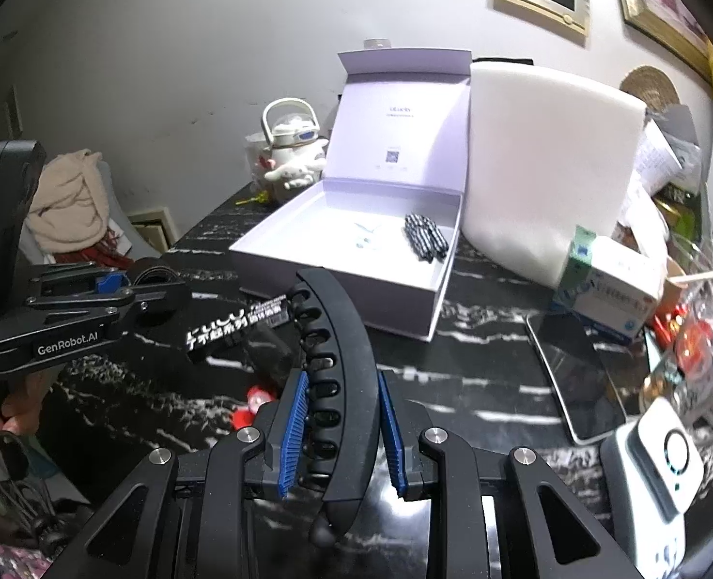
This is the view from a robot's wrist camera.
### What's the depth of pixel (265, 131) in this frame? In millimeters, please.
I'd estimate 418 millimeters.

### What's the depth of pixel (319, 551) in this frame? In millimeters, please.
I'd estimate 131 millimeters.

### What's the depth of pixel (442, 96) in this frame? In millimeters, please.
I'd estimate 386 millimeters.

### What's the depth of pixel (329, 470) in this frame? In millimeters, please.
I'd estimate 93 millimeters.

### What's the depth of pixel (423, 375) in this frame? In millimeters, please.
I'd estimate 236 millimeters.

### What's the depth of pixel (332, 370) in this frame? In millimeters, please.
I'd estimate 114 millimeters.

